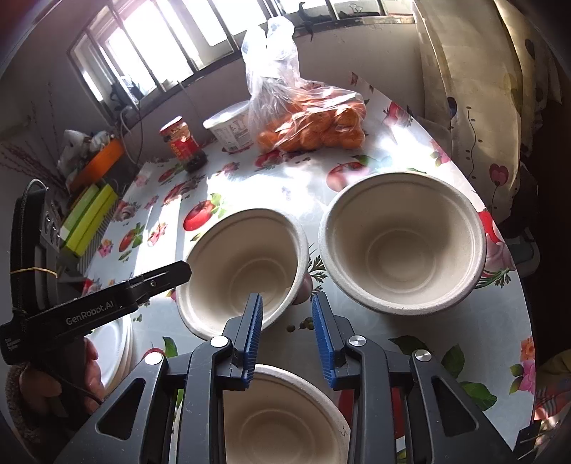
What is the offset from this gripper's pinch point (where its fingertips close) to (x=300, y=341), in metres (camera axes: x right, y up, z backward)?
(0.012, -0.047, -0.043)

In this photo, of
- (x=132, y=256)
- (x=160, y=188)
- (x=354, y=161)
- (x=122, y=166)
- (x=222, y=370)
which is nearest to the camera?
(x=222, y=370)

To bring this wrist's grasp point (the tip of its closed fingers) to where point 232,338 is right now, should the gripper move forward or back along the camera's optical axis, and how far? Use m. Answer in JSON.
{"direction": "back", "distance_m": 0.048}

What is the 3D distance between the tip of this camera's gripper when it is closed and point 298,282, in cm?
2.2

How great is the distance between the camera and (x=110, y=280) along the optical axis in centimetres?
36.0

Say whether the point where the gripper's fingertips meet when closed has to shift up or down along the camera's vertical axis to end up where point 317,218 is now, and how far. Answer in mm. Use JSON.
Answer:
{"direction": "up", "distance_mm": 64}

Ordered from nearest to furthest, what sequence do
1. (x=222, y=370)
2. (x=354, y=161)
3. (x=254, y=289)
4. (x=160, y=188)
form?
1. (x=222, y=370)
2. (x=254, y=289)
3. (x=354, y=161)
4. (x=160, y=188)

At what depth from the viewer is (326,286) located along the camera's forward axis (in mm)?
195

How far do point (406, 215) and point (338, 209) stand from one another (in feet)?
0.226

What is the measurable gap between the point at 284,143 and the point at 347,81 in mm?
321

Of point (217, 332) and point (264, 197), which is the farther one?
point (264, 197)

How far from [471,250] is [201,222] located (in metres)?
0.347

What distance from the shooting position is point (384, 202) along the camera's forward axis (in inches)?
7.28

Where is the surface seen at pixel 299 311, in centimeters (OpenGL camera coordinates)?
(1.3, -6.2, -19.0)

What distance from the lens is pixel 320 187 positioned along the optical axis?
0.918 feet

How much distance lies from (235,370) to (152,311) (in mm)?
259

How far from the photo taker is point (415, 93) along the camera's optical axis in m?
0.431

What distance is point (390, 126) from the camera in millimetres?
299

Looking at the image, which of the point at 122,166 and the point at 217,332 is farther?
the point at 122,166

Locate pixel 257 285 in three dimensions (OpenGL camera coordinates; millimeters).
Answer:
(-28, -43, -219)

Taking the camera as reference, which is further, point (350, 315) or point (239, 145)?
point (239, 145)

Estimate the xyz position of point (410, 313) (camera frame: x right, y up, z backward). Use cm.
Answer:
(7.3, -4.1, -10.8)

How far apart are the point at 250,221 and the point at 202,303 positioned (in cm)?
9.4

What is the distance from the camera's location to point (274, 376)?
11.8cm

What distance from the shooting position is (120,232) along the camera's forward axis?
1.569 ft

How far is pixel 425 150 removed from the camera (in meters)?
0.229

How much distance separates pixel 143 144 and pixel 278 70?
0.687m
